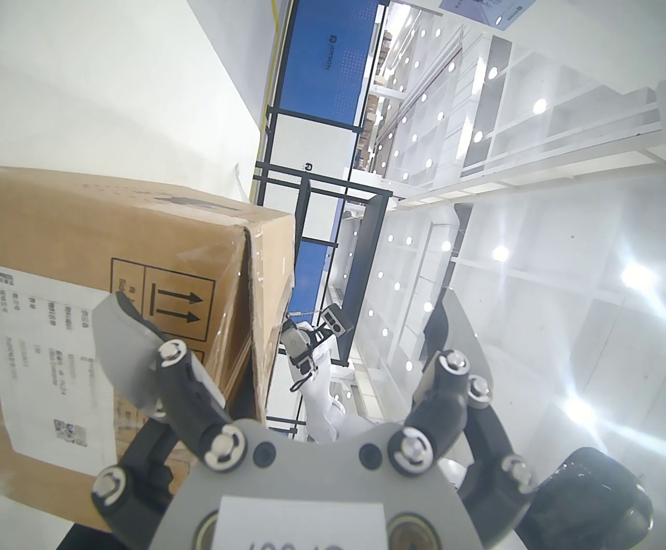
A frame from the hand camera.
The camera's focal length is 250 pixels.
(1) Tell me: the surface at x=496, y=330 or the surface at x=414, y=335, which is nearer the camera?
Solution: The surface at x=496, y=330.
(2) From the camera's point of view, is the surface at x=377, y=239 or the surface at x=537, y=445 farther away?
Solution: The surface at x=537, y=445.
(3) depth from camera for the surface at x=411, y=32
Answer in m.
Solution: 4.59 m.
(4) What's the depth of the surface at x=306, y=24 in this frame? Answer in m.
Solution: 2.57 m.
(5) Measure how far the surface at x=306, y=24 and the surface at x=377, y=239 are from each other. Answer in m.
Solution: 3.06 m.
(6) How far away from the viewer does the surface at x=418, y=508 sit? Answer in m.
Solution: 0.05 m.
(7) Distance, the surface at x=537, y=445 to the surface at x=411, y=32? Answer in m.
Solution: 7.74 m.
